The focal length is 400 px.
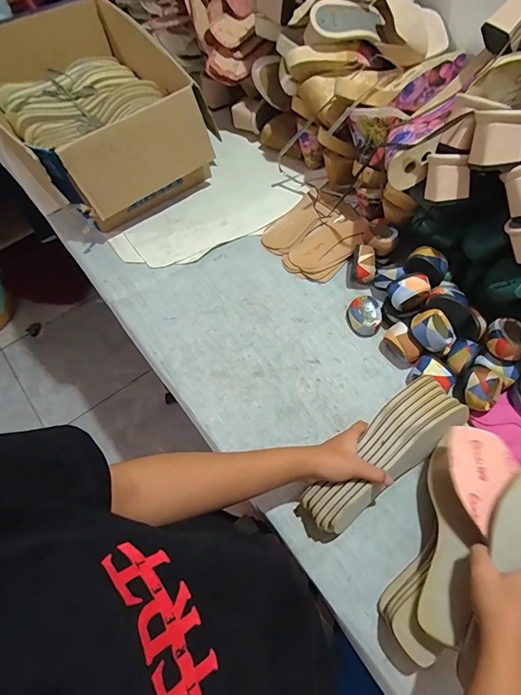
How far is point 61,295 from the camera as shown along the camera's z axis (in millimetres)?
1553

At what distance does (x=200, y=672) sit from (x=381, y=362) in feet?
1.64

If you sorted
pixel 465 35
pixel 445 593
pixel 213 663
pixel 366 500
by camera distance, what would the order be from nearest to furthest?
pixel 213 663, pixel 445 593, pixel 366 500, pixel 465 35

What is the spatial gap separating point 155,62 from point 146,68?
0.03 meters

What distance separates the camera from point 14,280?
1527 millimetres

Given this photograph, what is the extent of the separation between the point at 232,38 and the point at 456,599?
0.93 m

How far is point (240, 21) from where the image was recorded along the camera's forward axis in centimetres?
70.9

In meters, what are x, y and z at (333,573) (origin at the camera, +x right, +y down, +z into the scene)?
(0.094, 0.286, 0.493)

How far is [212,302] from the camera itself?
0.68 meters

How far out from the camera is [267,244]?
0.72 m

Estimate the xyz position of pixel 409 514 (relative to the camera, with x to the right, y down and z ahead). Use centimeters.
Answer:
(20.4, 22.6, 51.8)

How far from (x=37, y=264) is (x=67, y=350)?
1.105ft

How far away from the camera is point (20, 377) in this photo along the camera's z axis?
1.45 meters

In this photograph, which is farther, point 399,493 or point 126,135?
point 126,135

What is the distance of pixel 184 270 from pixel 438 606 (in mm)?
604

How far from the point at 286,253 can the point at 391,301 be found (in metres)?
0.22

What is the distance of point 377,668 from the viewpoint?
1.494 ft

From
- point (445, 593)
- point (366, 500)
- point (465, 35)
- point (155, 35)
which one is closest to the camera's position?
point (445, 593)

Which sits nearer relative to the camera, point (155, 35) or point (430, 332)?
point (430, 332)

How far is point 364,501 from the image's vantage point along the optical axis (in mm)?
519

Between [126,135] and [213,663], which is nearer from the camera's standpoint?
[213,663]

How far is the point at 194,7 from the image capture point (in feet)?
2.37

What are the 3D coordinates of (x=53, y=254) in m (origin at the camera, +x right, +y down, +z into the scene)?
(-0.713, -0.325, 1.455)
